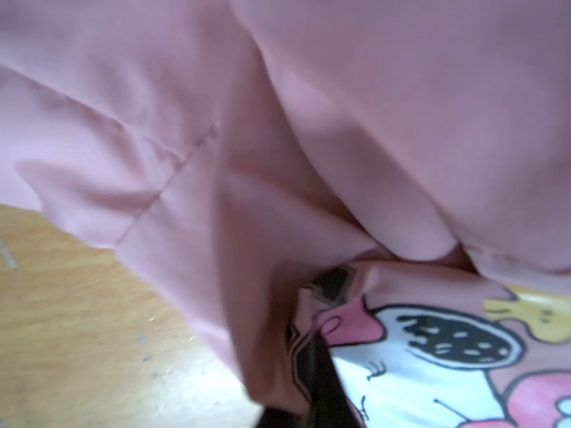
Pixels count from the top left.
Query: What's the camera depth reading for pixel (82,111)? Reply in plain English.
Result: From the viewpoint of this photo, pixel (82,111) is 105 millimetres away.
Query: Estimate the camera's range to pixel (102,195). Reply in plain English.
Result: Pixel (102,195) sits 113 millimetres from the camera.
Query: How far into the scene is pixel (150,289), counting from the camera? Reply in plain English.
Result: From the look of it, pixel (150,289) is 140 millimetres from the camera.
Query: Tell me the distance from the viewpoint to pixel (23,57). Reply in plain English.
Result: From the look of it, pixel (23,57) is 104 millimetres from the camera.
